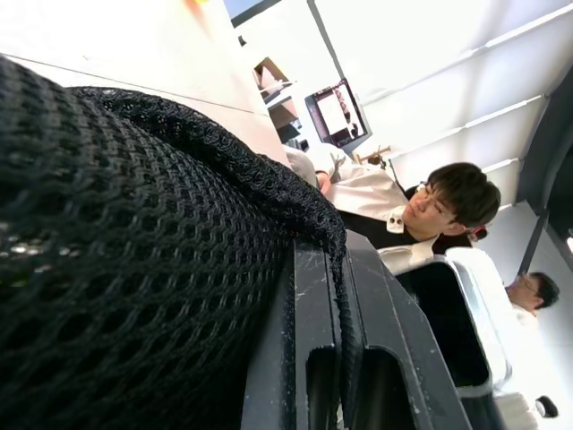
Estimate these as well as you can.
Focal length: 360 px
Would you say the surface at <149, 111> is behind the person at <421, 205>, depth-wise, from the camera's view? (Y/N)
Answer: N
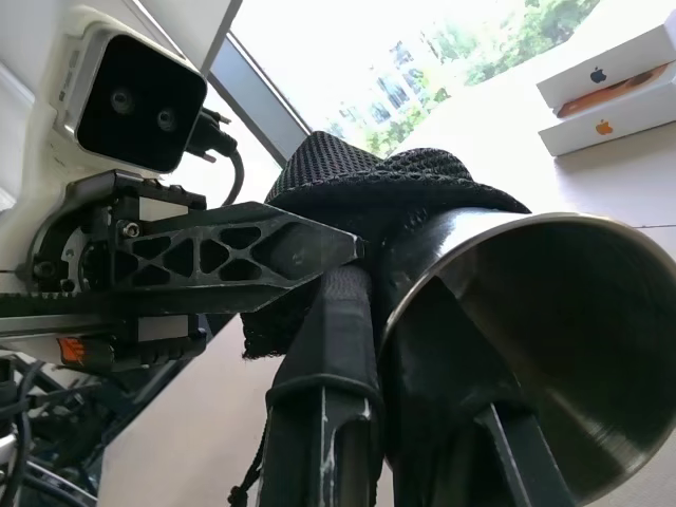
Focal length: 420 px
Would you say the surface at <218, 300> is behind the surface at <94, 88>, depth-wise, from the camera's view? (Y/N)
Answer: N
